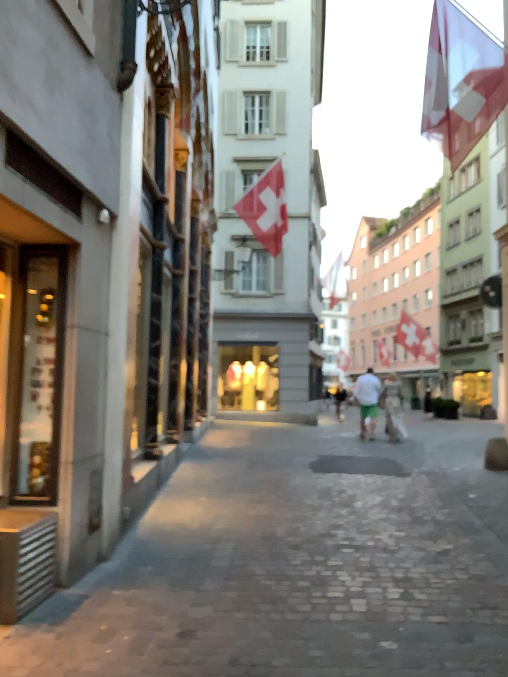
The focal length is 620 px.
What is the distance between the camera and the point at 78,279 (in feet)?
13.9

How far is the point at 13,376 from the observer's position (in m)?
4.01

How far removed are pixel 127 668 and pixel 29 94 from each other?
285 cm

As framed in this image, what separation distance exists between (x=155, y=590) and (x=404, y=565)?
5.68 feet

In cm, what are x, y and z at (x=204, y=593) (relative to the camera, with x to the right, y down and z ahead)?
(-30, 156, 377)

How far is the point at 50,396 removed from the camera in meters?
4.11

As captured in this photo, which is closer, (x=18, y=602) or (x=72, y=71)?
(x=18, y=602)

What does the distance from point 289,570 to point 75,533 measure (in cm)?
146

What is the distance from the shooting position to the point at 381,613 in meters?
3.45

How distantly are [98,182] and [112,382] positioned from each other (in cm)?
142

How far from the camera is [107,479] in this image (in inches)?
178

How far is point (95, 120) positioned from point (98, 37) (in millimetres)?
542

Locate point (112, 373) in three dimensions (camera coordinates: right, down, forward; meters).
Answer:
(-1.02, 0.26, 4.48)

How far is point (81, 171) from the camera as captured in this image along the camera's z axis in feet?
13.1

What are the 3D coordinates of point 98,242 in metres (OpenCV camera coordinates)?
(-1.09, -0.67, 4.33)

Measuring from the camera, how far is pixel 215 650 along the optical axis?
300 cm

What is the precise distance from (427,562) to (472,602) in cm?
74

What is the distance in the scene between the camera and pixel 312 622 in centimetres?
333

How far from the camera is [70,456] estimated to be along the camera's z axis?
4.08 m
